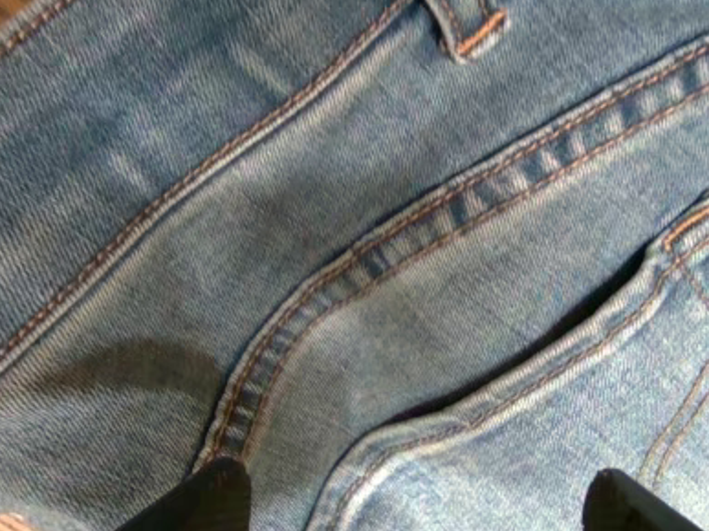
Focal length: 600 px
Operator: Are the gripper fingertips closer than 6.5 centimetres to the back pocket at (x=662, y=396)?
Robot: No
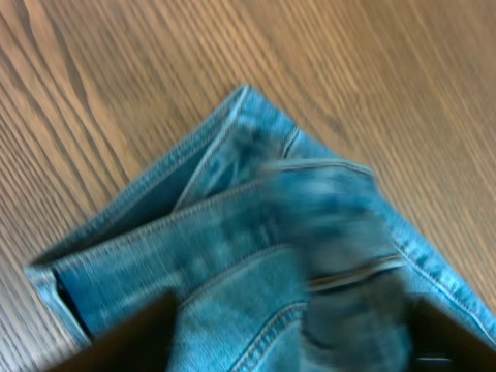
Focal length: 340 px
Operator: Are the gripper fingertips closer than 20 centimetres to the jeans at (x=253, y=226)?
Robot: Yes
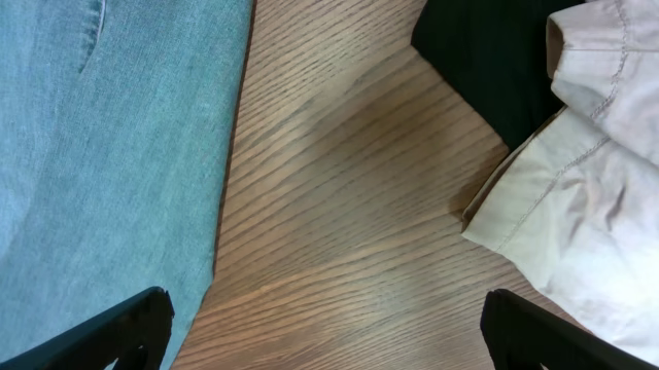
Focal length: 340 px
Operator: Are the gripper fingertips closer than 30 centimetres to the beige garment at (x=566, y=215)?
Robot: Yes
